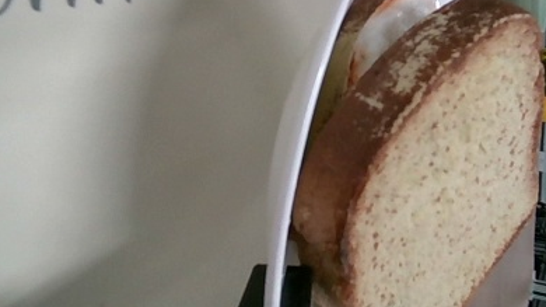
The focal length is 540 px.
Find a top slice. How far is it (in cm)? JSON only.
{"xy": [441, 171], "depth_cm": 15.2}
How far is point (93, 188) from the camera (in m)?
0.17
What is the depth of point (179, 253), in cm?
20.3
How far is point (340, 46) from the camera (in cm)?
15.3
